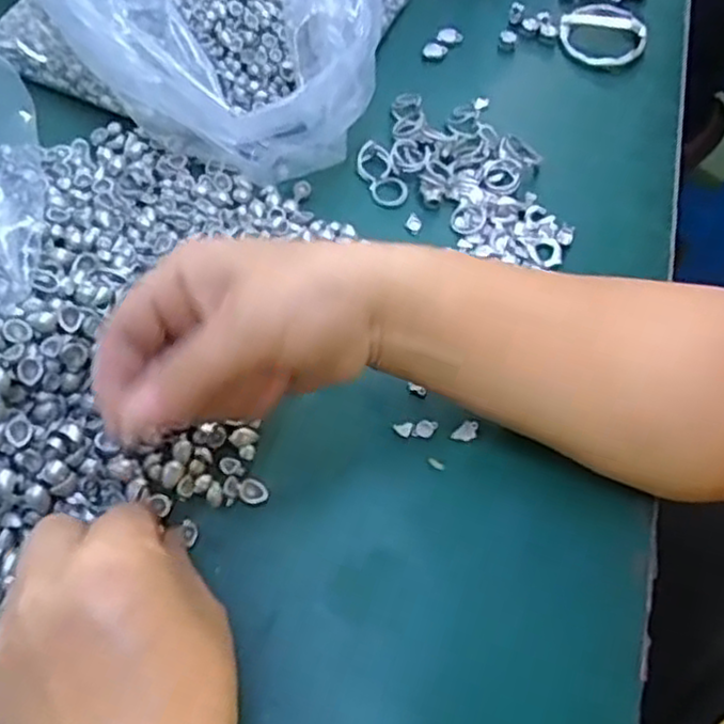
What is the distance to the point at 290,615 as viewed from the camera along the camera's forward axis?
310mm

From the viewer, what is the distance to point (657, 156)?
0.441 metres

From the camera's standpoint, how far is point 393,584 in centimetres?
32.1

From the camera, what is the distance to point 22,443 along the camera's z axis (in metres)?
0.327

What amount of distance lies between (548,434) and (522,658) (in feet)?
0.300

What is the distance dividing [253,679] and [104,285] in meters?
0.189

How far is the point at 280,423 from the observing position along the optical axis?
356 mm

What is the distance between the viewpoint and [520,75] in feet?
1.607

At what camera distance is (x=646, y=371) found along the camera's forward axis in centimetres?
30.0

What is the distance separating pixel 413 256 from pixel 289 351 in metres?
0.063

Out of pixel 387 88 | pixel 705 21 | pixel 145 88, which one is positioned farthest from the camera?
pixel 705 21

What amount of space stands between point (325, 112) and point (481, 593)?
0.273m

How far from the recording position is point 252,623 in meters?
0.309

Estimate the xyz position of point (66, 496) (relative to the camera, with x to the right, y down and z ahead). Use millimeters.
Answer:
(-124, 56, 329)

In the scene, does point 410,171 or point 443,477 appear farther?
point 410,171

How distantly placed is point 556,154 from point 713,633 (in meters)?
0.302

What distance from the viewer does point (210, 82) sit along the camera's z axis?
436mm

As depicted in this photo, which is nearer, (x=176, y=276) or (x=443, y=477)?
(x=176, y=276)

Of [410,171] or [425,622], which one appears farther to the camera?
[410,171]

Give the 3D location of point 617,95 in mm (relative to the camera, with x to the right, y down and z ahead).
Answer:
(168, -174, 477)

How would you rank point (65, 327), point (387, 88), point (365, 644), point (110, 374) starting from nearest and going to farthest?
point (110, 374) → point (365, 644) → point (65, 327) → point (387, 88)

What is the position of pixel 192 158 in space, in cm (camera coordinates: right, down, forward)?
(-9.7, -11.8, 43.9)

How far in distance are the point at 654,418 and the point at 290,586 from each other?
16.5 centimetres
